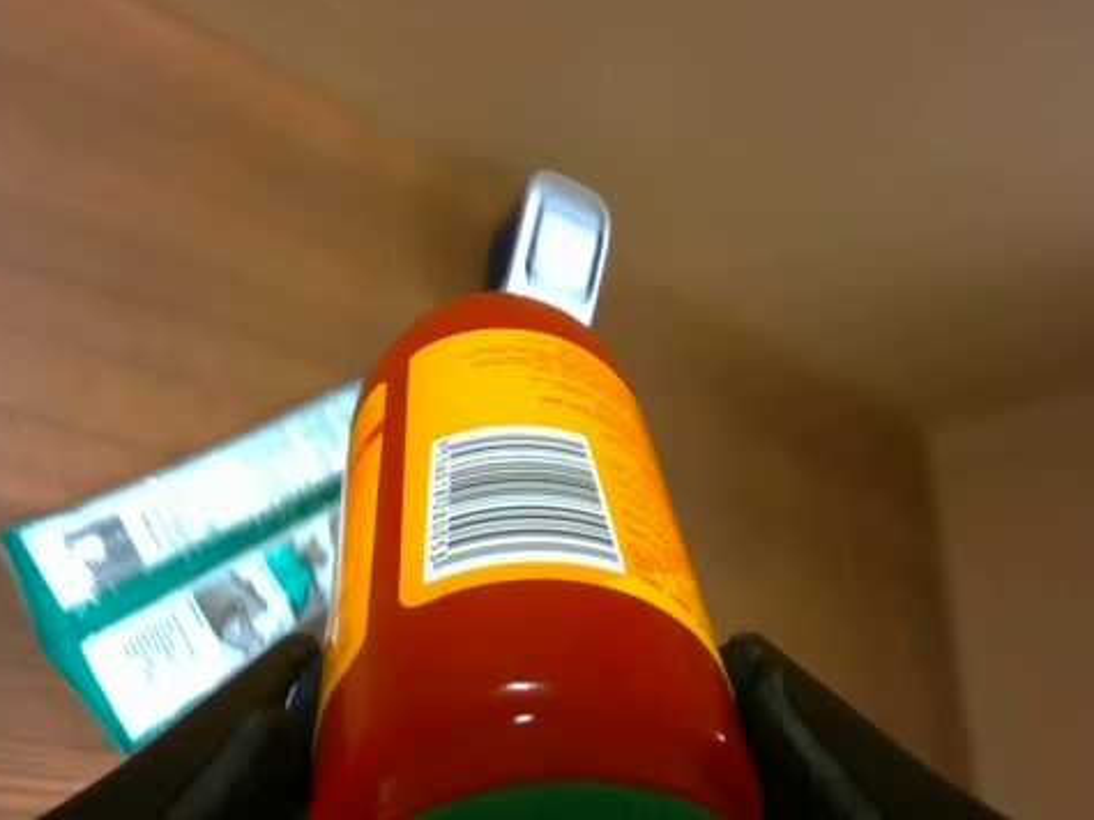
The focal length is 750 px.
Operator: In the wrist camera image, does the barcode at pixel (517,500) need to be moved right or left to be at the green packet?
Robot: left
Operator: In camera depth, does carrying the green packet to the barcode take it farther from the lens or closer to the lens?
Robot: closer
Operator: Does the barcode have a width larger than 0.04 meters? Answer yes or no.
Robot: no
